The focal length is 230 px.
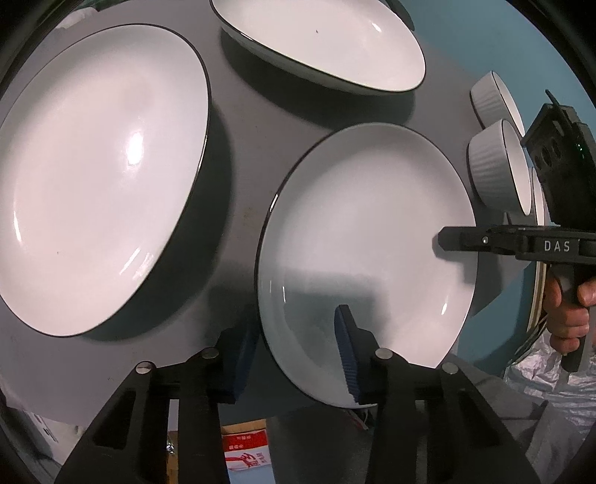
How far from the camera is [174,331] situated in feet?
0.331

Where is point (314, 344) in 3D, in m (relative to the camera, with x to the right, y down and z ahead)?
(0.010, 0.053, 0.122)

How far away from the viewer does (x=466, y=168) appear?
176 millimetres

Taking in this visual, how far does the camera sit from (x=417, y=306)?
143mm

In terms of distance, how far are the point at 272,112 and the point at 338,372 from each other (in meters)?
0.160

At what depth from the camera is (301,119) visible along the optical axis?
0.386 ft

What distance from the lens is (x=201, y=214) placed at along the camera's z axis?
10.4 cm

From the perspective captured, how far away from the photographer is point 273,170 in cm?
11.4

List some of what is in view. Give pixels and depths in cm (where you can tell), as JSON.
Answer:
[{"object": "small white plate", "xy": [365, 238], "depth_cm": 12.7}, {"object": "deep plate", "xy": [324, 41]}, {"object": "large white plate", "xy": [101, 179]}, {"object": "grey table", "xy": [242, 149], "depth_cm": 10.8}]

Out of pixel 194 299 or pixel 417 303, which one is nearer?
pixel 194 299

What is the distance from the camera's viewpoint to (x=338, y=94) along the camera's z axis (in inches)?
4.90

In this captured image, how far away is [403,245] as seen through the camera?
0.450 feet

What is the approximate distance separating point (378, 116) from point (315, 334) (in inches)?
5.89

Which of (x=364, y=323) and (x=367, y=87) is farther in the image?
(x=364, y=323)

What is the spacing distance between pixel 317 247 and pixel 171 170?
3.20 inches

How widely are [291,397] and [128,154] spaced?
0.169m

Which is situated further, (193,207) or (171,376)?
(193,207)

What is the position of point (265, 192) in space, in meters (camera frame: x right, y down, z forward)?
(-0.017, -0.030, 0.113)
